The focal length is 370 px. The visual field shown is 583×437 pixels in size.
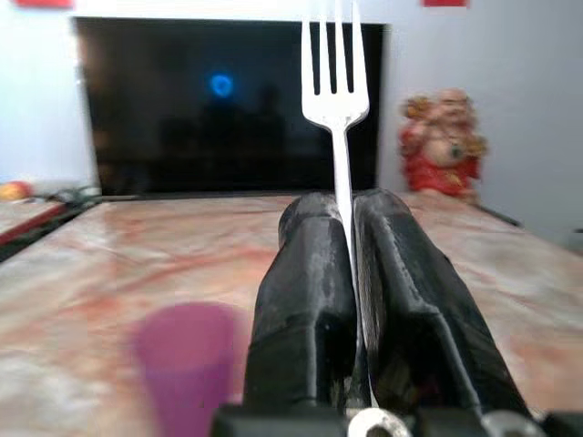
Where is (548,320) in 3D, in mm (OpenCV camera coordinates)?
(280, 110, 393)

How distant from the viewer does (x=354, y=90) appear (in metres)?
0.12

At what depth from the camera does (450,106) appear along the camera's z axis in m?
1.30

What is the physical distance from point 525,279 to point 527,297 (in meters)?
0.06

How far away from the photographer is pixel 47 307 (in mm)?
420

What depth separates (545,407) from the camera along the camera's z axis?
0.28 m

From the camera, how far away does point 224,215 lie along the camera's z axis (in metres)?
0.79

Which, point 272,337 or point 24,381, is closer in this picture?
point 272,337

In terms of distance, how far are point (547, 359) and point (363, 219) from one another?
35.4 centimetres

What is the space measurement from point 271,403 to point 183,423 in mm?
177

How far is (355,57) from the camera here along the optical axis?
5.20 inches

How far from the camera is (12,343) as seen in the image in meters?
0.36

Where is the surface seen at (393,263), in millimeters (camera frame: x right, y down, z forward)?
(19, 8, 67)

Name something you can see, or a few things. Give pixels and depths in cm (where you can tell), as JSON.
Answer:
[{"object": "purple cup", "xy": [186, 360]}, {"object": "fork", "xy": [335, 99], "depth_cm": 12.2}]

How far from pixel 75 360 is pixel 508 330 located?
1.388ft

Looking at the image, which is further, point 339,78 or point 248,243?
point 248,243

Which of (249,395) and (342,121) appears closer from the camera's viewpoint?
(249,395)

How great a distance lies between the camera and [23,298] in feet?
1.45
